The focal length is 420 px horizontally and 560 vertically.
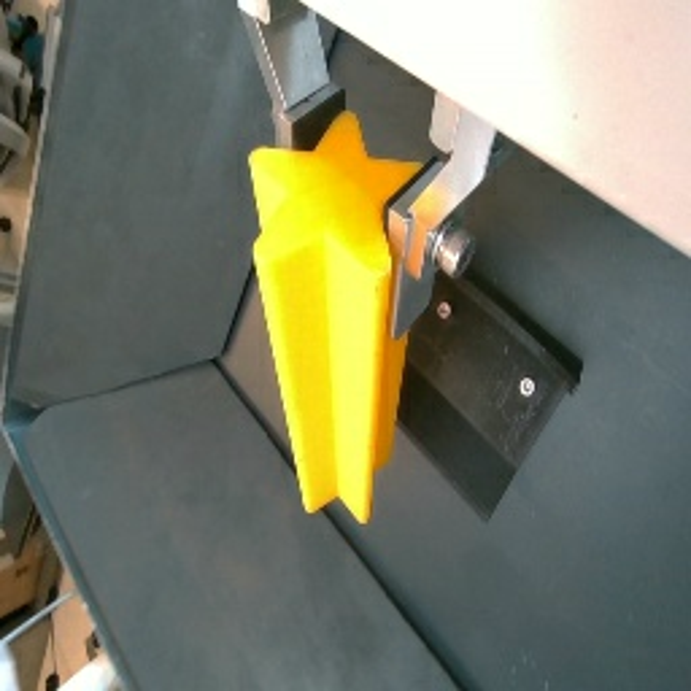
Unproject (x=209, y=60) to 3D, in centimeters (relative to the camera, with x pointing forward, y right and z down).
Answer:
(37.2, -11.4, -19.0)

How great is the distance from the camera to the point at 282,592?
0.393 meters

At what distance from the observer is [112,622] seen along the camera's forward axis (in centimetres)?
39.0

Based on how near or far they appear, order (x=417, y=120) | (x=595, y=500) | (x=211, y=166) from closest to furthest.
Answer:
(x=595, y=500) < (x=417, y=120) < (x=211, y=166)

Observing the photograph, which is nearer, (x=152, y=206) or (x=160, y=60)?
(x=160, y=60)

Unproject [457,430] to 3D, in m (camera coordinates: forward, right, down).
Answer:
(0.335, 0.095, 0.051)

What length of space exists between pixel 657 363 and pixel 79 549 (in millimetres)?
511

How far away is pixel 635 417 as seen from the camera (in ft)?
0.937

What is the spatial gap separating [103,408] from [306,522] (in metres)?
0.256

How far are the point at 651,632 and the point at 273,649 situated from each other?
293 millimetres

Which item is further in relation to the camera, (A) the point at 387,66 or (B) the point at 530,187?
(A) the point at 387,66

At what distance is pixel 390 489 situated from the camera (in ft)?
1.276

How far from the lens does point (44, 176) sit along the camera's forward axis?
39.6 centimetres

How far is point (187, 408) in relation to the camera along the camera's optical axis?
471 mm

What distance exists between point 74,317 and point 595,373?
49.0 cm

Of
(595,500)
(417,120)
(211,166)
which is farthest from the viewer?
(211,166)

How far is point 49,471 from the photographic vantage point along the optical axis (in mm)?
451

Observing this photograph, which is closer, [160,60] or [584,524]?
[584,524]

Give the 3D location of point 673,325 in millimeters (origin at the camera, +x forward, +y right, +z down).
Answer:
(271, 218, -10)

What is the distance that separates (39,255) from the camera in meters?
0.420

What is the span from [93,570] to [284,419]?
0.707 ft

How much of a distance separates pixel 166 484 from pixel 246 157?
10.38 inches

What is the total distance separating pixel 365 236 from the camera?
11.3 cm
